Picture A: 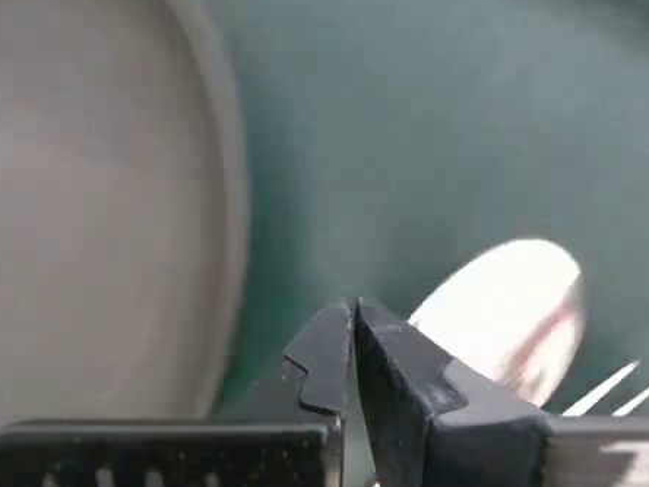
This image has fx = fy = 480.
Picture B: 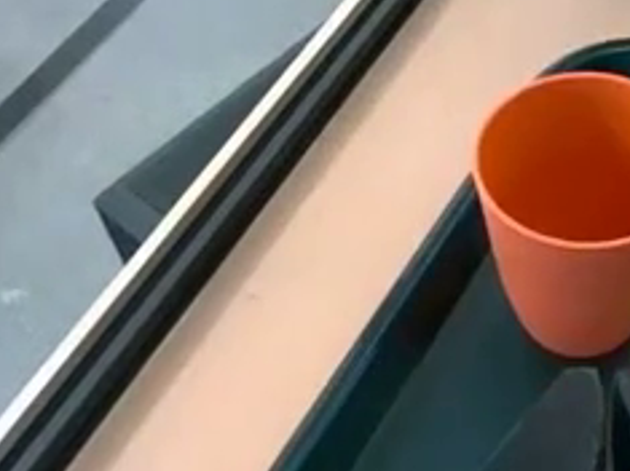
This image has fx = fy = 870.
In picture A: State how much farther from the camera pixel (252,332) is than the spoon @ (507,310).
0.038 metres.
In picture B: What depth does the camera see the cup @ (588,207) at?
0.343 metres.
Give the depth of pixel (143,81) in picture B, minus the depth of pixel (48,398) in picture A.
1.755 metres.
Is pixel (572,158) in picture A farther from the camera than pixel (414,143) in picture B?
No.
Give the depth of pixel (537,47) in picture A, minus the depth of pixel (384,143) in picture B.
-0.304 metres.
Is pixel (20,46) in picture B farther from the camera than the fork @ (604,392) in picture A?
Yes.
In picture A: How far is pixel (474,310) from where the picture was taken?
0.134 metres.
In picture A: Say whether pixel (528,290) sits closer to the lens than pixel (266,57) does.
Yes.
